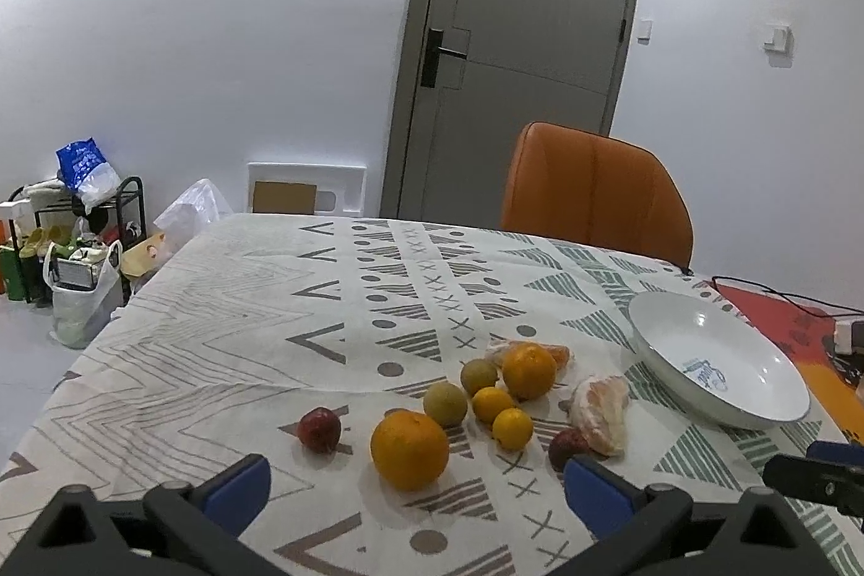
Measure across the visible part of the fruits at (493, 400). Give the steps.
Actual span ≈ 2.4 cm
Endpoints: (475, 414), (505, 391)
Span in pixels = √((505 − 475)² + (414 − 391)²) = 38 px
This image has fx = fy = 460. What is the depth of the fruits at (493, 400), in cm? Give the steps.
Distance = focal length × actual span / span in pixels = 460 × 2.4 / 38 = 29.1 cm
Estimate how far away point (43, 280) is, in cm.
147.4
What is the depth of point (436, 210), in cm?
180.2
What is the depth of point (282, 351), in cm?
31.9
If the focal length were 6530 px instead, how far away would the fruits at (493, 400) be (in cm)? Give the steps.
Distance = focal length × actual span / span in pixels = 6530 × 2.4 / 38 = 412.4 cm
